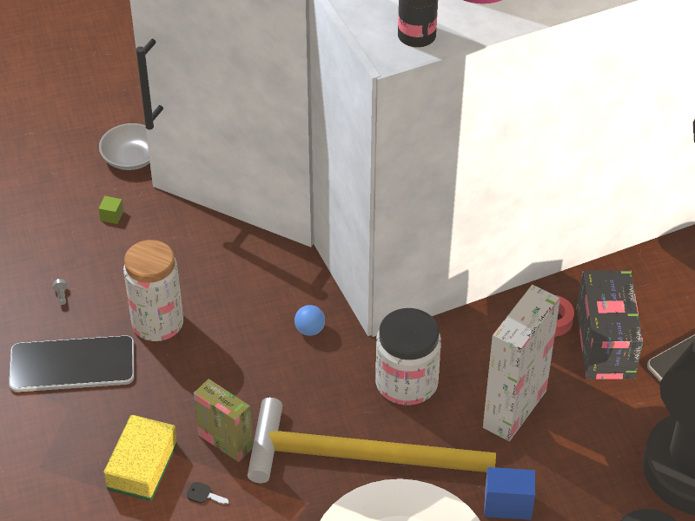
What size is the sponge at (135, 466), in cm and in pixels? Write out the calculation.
Physical size ≈ 9.6 cm
Endpoints: (124, 493), (156, 421)
Size in pixels = √((156 - 124)² + (493 - 421)²) = 79 px
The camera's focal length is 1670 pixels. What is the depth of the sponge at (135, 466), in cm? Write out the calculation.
Distance = focal length × physical size / size in pixels = 1670 × 9.6 / 79 = 202.9 cm
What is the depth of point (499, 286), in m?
2.210
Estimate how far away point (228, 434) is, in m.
2.008
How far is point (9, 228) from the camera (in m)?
2.296
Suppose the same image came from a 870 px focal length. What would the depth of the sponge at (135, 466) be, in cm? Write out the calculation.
Distance = focal length × physical size / size in pixels = 870 × 9.6 / 79 = 105.7 cm
